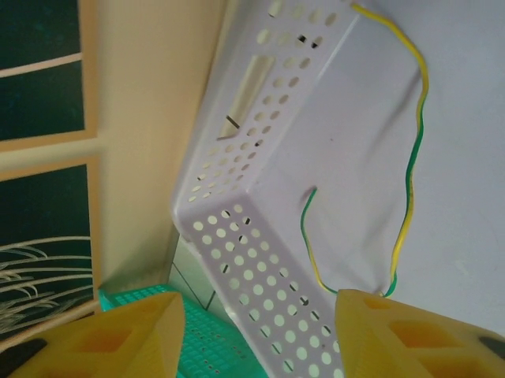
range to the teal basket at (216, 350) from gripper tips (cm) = 31
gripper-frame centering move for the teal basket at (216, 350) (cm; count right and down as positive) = (-4, 25)
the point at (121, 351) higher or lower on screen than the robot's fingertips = lower
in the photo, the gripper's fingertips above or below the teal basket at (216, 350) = above
